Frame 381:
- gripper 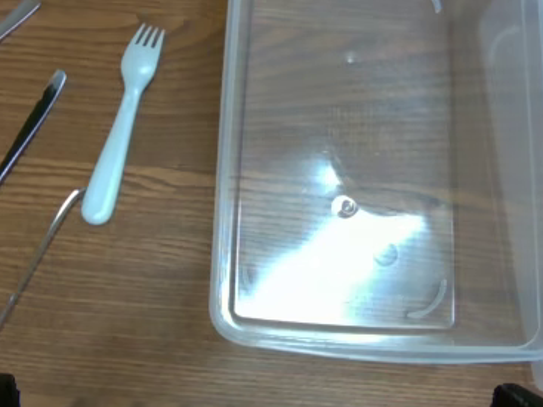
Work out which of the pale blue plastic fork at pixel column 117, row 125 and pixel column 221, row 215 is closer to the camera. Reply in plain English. Of the pale blue plastic fork at pixel column 117, row 125 and pixel column 221, row 215, the lower depth value goes to pixel column 221, row 215.
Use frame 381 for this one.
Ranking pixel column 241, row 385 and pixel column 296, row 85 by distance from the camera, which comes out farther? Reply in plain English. From the camera's viewpoint, the farther of pixel column 241, row 385 and pixel column 296, row 85 is pixel column 296, row 85.
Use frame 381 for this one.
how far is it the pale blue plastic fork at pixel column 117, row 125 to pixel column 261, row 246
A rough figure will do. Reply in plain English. Taking depth into account, the pale blue plastic fork at pixel column 117, row 125 and pixel column 261, row 246 are 0.14 meters apart.
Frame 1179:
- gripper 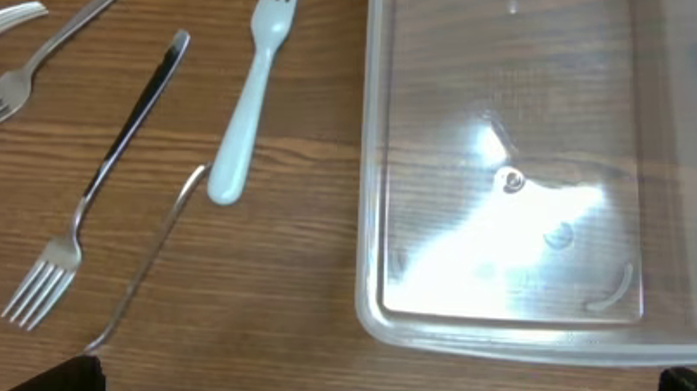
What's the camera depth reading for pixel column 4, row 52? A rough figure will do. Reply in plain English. The picture puts pixel column 4, row 52 at a depth of 0.38 meters.
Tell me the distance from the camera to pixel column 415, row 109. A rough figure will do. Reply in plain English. Looking through the camera, pixel column 415, row 109 is about 0.36 meters away.
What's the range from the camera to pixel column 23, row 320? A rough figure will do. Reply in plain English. Looking through the camera, pixel column 23, row 320 is about 0.34 meters away.
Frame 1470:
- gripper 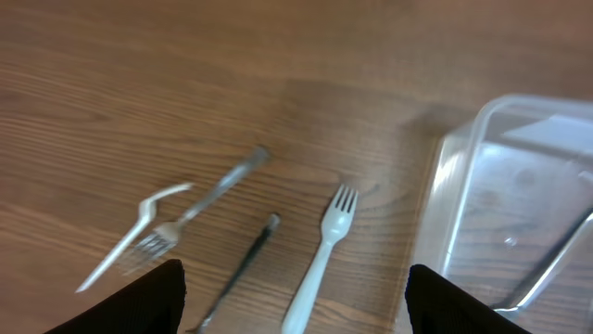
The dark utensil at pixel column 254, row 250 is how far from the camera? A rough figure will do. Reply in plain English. Seen from the camera, the dark utensil at pixel column 254, row 250 lies at a depth of 0.30 meters.
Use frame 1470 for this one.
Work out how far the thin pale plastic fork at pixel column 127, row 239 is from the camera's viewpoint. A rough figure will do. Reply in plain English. In camera coordinates, the thin pale plastic fork at pixel column 127, row 239 has a depth of 0.31 meters.
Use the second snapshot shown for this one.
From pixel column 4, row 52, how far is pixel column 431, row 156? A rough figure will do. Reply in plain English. distance from pixel column 4, row 52 to pixel column 431, row 156 is roughly 0.28 meters
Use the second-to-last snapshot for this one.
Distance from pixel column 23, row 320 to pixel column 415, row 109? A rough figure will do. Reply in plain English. Measured point to point, pixel column 415, row 109 and pixel column 23, row 320 are 0.27 meters apart.
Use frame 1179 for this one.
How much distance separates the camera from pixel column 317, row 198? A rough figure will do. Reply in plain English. Relative to the camera, pixel column 317, row 198 sits at a depth of 0.35 meters.
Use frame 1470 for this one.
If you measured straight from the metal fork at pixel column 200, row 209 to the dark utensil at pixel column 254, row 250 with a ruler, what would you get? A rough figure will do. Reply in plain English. Taking depth into account, the metal fork at pixel column 200, row 209 and the dark utensil at pixel column 254, row 250 are 0.07 meters apart.
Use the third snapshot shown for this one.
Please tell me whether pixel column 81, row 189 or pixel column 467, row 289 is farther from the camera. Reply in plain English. Of pixel column 81, row 189 and pixel column 467, row 289, the more remote from the camera is pixel column 81, row 189.
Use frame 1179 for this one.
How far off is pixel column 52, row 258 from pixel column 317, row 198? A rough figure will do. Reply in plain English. Measured in 3D, the distance from pixel column 317, row 198 to pixel column 52, row 258 is 0.16 meters.
